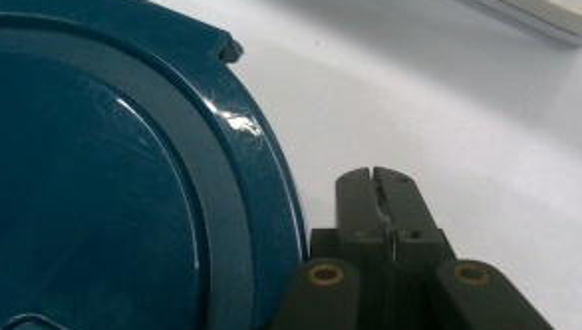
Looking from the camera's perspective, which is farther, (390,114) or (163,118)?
(390,114)

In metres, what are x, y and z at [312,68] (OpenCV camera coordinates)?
(0.009, -0.039, 0.179)

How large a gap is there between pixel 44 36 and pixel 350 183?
0.251 feet

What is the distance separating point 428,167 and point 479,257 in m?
0.038

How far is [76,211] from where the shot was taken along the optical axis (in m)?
0.090

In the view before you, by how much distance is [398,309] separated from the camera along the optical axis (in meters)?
0.076

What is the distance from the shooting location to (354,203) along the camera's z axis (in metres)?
0.095

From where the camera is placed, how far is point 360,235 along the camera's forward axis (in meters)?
0.081

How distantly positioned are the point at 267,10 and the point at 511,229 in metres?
0.133

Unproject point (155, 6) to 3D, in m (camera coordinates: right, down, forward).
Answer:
(-0.029, -0.035, 0.100)

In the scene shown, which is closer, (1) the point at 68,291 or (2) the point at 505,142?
(1) the point at 68,291

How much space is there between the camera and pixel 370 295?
3.05 inches

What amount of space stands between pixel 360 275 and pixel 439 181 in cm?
9.9

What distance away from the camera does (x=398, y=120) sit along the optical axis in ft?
0.550

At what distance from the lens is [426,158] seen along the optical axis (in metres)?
0.162

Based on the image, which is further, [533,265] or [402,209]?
[533,265]

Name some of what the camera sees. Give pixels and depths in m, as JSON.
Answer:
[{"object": "dark blue lid", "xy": [64, 211], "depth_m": 0.090}]

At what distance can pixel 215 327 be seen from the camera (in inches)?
3.33
